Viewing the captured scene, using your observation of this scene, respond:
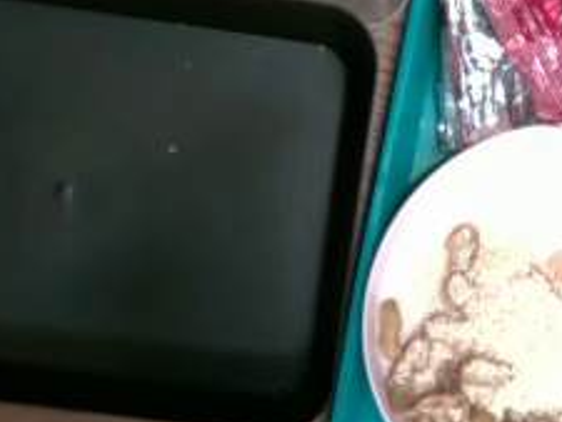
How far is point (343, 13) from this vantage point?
376 mm

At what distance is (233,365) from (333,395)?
1.97 inches

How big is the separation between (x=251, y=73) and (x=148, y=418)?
0.556 feet

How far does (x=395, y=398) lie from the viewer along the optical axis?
14.84 inches

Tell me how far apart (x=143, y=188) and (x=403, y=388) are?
0.506 ft

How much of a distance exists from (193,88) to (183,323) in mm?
110

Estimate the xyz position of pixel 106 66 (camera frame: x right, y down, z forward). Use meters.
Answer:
(-0.079, -0.066, 0.387)

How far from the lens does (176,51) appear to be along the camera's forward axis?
1.267 ft

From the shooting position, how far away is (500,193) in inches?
14.92

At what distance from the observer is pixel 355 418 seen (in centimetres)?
38.6

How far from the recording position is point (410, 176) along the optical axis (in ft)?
1.260

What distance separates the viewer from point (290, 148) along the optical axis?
1.268ft

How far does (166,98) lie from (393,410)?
0.180 meters

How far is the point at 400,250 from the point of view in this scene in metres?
0.378

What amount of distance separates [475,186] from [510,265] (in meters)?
0.042

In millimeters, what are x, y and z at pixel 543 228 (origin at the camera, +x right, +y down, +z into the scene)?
(125, 8, 380)

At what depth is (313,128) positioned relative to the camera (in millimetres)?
386

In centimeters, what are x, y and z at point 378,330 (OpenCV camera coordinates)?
(4.6, 5.7, 37.9)
